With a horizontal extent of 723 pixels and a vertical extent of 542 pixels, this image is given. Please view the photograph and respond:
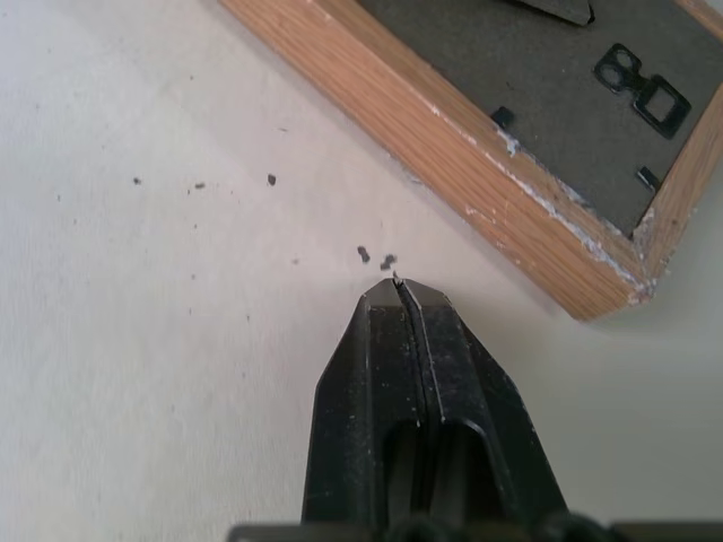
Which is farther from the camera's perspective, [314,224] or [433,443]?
[314,224]

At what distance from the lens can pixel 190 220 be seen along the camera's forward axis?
10.8 cm

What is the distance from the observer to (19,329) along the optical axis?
92mm

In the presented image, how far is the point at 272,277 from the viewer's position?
0.346 feet

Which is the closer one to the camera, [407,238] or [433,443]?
[433,443]

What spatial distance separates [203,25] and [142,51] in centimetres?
1.8

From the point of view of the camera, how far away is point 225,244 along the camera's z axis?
0.347 ft

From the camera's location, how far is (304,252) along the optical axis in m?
0.11

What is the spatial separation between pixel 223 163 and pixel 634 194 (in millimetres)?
98

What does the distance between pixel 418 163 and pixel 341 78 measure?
1.11 inches

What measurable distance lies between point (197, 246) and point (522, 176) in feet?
0.25

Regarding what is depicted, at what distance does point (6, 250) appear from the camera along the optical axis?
0.313 feet

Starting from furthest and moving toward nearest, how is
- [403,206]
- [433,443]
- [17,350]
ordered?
1. [403,206]
2. [17,350]
3. [433,443]

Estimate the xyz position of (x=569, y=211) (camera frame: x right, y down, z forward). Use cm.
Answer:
(4.4, -1.3, 9.4)

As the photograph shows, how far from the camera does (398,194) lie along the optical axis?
11.7 cm

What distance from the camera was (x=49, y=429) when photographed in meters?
0.09

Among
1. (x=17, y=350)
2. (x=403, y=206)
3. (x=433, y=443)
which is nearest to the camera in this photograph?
(x=433, y=443)

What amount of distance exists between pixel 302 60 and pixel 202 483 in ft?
0.33

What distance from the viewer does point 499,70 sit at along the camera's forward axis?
0.11 m

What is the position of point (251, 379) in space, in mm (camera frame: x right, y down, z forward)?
(-24, 23, 97)

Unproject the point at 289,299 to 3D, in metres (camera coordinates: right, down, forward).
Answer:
(-0.017, 0.006, 0.104)

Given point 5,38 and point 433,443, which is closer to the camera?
point 433,443

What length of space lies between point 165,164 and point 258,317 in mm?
46
